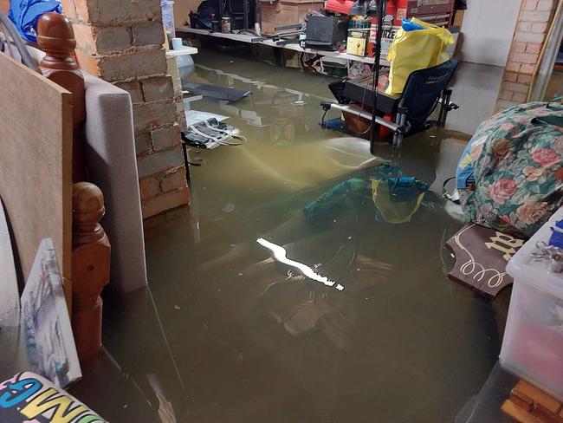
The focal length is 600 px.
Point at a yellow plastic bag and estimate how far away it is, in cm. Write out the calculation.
Pixel: (416, 53)
Edges: (385, 90), (444, 28)
Apparent span = √((444 − 385)² + (90 − 28)²) = 86 px
True span ≈ 40.3 cm
Distance = focal length × true span ÷ apparent span = 600 × 40.3 ÷ 86 = 281.2 cm
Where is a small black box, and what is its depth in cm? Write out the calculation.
Pixel: (326, 29)
Edges: (306, 29), (347, 29)
Apparent span = 347 − 306 = 41 px
True span ≈ 28.7 cm
Distance = focal length × true span ÷ apparent span = 600 × 28.7 ÷ 41 = 420.0 cm
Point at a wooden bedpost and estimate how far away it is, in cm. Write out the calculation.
Pixel: (87, 267)
Edges: (87, 182), (87, 359)
Apparent span = 359 − 182 = 177 px
True span ≈ 46.9 cm
Distance = focal length × true span ÷ apparent span = 600 × 46.9 ÷ 177 = 159.0 cm
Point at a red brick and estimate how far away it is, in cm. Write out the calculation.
Pixel: (132, 64)
Edges: (100, 69), (165, 60)
Apparent span = √((165 − 100)² + (69 − 60)²) = 66 px
True span ≈ 22.1 cm
Distance = focal length × true span ÷ apparent span = 600 × 22.1 ÷ 66 = 200.9 cm
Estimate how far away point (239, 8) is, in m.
5.240
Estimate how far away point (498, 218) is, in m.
2.141
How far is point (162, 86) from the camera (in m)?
2.103
